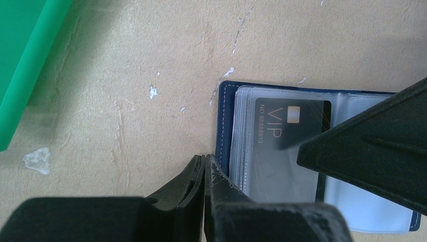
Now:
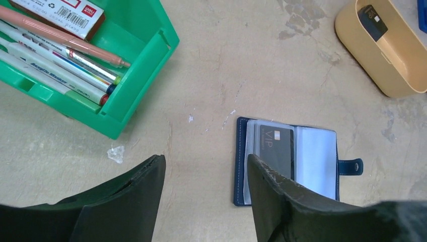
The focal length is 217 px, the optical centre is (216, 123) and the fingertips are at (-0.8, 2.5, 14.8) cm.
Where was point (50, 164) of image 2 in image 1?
out of view
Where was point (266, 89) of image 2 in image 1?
[294, 22]
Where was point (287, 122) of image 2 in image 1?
[327, 84]
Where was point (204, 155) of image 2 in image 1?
[180, 151]
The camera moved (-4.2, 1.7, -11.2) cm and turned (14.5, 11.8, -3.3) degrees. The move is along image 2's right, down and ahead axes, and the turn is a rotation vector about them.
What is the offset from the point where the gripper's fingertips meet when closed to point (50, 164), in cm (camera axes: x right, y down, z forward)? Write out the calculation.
In image 1: out of view, so can't triangulate
Depth: about 19.3 cm
Right of the camera: about -15.0 cm
Down from the camera: about 3.7 cm
Offset = (right, down, depth) - fingertips = (-15.0, 3.7, 19.3) - (-0.8, 2.5, 14.8) = (-14.2, 1.2, 4.5) cm
Between the fingers? no
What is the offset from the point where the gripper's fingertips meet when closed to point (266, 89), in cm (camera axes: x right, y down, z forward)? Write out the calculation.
In image 1: (294, 22)
Lens distortion: small
Without the rotation = (294, 22) rotated by (-14.5, -11.8, 3.3) degrees = (246, 89)
Shift in x = 246 - 266 = -20 px
Pixels from centre = 246 - 216 = 30 px
Depth = (focal length * move right - pixels from centre * move ahead) / shift = (217 * (-4.2) - 30 * (-11.2)) / (-20) = (-911.4 - (-336)) / (-20) = -575.4 / (-20) = 28.8 cm
Right of the camera = (x - centre x) * depth / focal length = (266 - 216) * 28.8 / 217 = 6.6 cm
Down from the camera = (y - centre y) * depth / focal length = (89 - 123) * 28.8 / 217 = -4.5 cm
Offset = (right, down, depth) - fingertips = (6.6, -4.5, 28.8) - (-0.8, 2.5, 14.8) = (7.4, -7.0, 14.0) cm
Between the fingers? no
